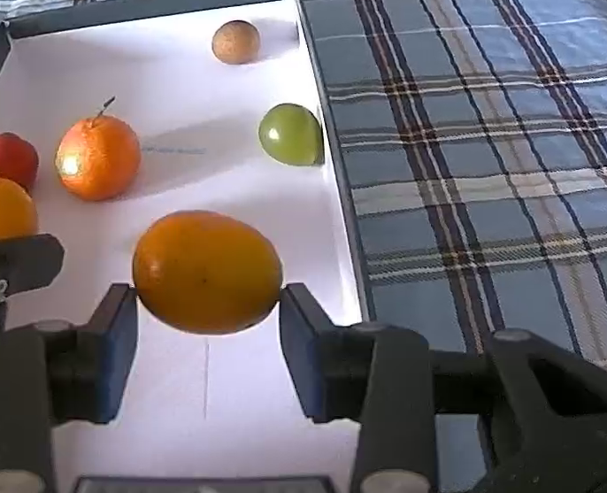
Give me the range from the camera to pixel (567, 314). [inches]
~9.2 in.
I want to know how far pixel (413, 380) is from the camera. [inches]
~3.3 in.
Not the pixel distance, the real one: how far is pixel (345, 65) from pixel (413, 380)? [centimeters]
~28.9 cm.
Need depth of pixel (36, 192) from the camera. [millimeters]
~291 mm.
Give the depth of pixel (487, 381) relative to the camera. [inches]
~3.5 in.
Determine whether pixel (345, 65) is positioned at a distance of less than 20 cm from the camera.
No.
